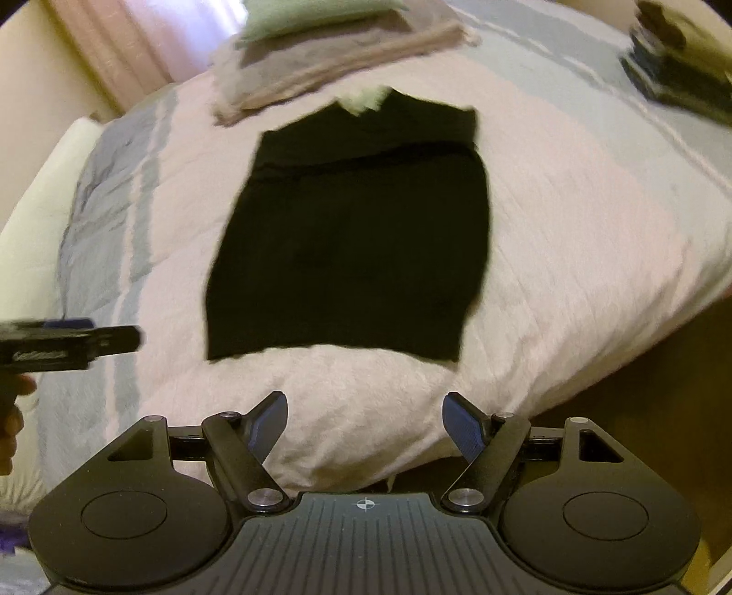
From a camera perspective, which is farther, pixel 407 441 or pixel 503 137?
pixel 503 137

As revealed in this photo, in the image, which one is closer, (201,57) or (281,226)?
(281,226)

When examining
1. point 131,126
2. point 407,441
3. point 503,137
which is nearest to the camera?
point 407,441

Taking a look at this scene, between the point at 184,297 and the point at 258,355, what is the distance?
0.592 ft

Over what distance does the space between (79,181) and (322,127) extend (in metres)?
0.856

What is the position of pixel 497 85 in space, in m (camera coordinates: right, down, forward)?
(0.316, -0.512, 0.590)

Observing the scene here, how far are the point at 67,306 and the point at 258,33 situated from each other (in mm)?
797

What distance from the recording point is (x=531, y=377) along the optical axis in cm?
36.7

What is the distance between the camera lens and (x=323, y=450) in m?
0.356

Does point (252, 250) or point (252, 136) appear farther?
point (252, 136)

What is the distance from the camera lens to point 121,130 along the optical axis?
0.901 m

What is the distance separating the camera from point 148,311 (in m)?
0.479

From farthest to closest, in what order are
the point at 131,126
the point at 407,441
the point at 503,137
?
the point at 131,126 > the point at 503,137 > the point at 407,441

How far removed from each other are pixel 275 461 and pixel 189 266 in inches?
13.37

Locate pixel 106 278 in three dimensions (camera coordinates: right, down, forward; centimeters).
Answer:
(-52.3, -7.2, 56.2)

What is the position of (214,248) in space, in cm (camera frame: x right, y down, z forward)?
(-23.4, -10.6, 51.2)

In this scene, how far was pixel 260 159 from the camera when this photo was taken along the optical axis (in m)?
0.596

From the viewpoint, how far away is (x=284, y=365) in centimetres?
38.5

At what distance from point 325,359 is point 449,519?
33.4 cm

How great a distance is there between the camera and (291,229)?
0.485 metres

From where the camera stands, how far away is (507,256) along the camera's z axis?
0.402 meters

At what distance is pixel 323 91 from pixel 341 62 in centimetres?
10.3

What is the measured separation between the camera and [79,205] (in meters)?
0.753
